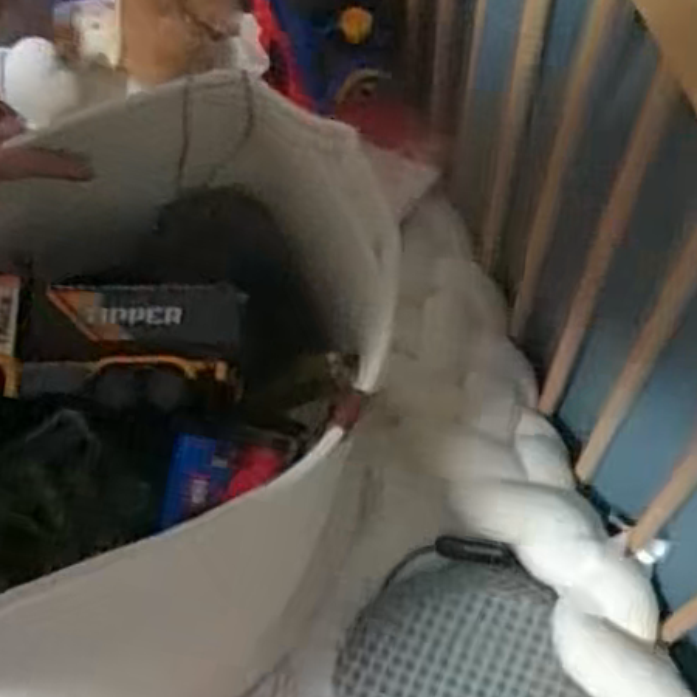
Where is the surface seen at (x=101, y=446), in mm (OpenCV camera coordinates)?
(-151, 61, 641)

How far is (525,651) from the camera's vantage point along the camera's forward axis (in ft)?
2.429

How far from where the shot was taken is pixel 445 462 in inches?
30.87

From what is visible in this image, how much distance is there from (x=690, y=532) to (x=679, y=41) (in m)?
0.346

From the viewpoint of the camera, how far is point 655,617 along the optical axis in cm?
72.4

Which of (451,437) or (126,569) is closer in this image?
(126,569)

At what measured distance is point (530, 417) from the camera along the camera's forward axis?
842 mm

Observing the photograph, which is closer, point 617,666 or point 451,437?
point 617,666

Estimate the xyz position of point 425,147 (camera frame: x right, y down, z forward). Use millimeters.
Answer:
(67, -173, 911)

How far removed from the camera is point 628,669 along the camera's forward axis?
688mm

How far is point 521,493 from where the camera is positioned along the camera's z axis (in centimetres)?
76.5

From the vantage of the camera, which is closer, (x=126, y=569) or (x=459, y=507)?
(x=126, y=569)

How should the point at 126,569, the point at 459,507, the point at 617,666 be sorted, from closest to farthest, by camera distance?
the point at 126,569 < the point at 617,666 < the point at 459,507

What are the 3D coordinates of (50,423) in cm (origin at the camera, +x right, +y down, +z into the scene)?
(-18.4, 4.7, 64.6)

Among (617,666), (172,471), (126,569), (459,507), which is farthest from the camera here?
(459,507)

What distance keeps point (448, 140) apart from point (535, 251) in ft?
0.431

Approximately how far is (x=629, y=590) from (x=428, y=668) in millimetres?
154

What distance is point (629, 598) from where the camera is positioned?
0.724m

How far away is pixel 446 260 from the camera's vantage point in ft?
2.895

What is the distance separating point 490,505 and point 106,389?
0.296 meters

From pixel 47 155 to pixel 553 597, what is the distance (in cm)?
45.9

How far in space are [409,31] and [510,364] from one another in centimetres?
28.3

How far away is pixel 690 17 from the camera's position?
480mm
